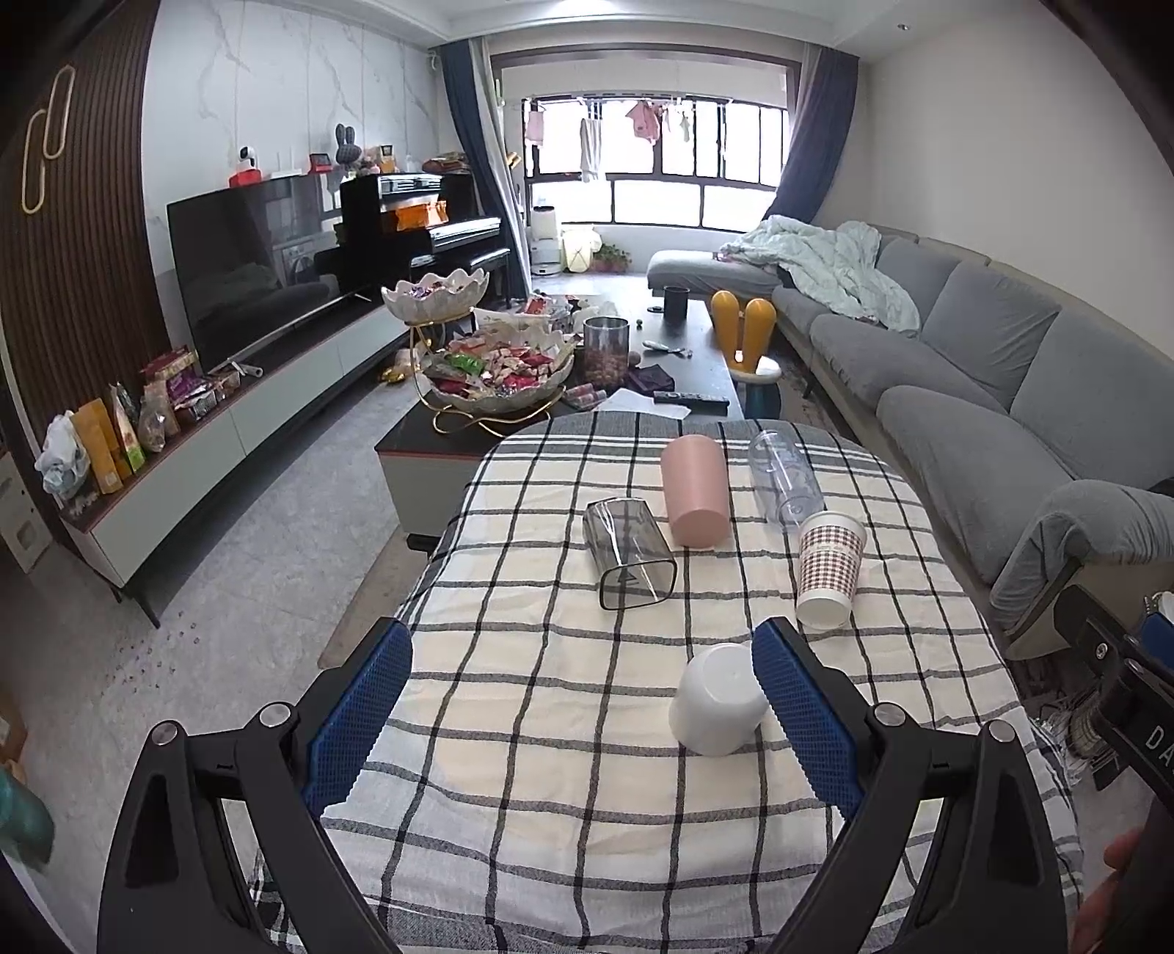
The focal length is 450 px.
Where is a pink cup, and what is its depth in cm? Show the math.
Position in the image: (694, 490)
Endpoints: (664, 495), (728, 488)
Span in the image = sqrt((728 - 664)^2 + (495 - 488)^2) = 64 px
Real span ≈ 6.6 cm
Distance = focal length * real span / span in the image = 450 * 6.6 / 64 = 46.4 cm
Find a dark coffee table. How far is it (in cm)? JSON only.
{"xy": [705, 371], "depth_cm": 104.9}
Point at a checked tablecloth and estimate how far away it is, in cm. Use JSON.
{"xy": [558, 734], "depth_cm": 29.7}
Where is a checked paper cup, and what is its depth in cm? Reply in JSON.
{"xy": [828, 569], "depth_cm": 34.6}
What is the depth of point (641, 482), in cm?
53.8
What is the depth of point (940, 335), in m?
1.39
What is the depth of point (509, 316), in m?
0.90
